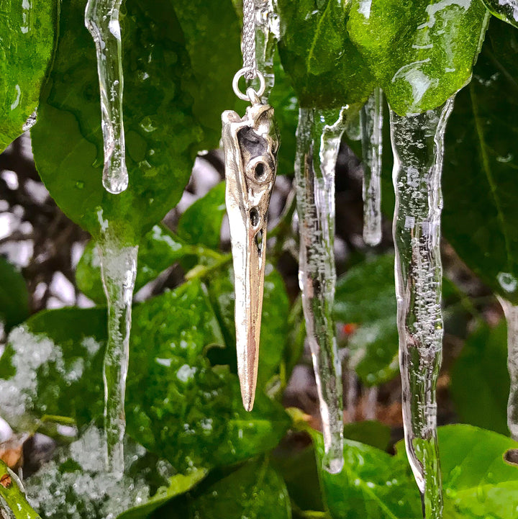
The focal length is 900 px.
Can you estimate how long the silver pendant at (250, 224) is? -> 2.0 in
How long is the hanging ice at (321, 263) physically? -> 2.5 in
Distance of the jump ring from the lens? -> 5.6 in
